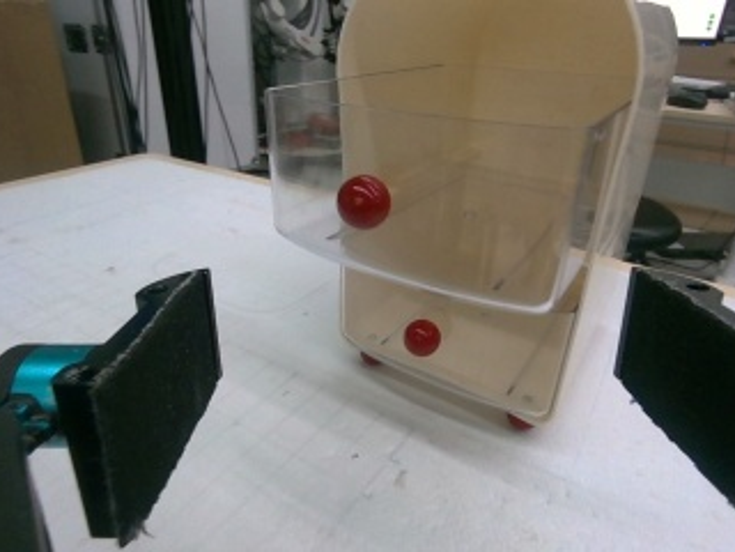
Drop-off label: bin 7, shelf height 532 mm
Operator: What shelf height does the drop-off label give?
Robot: 532 mm
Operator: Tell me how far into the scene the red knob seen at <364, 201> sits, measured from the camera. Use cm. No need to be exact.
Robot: 16 centimeters.
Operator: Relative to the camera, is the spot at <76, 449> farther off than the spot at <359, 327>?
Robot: No.
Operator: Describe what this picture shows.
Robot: A robot gripper is open in front of a small wooden unit with clear drawers and red knobs, standing on a white table in a cluttered workspace.
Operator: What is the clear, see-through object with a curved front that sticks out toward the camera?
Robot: It is a transparent plastic drawer that has been pulled open.
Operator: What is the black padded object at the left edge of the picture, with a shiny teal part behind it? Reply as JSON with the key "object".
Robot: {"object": "gripper finger"}
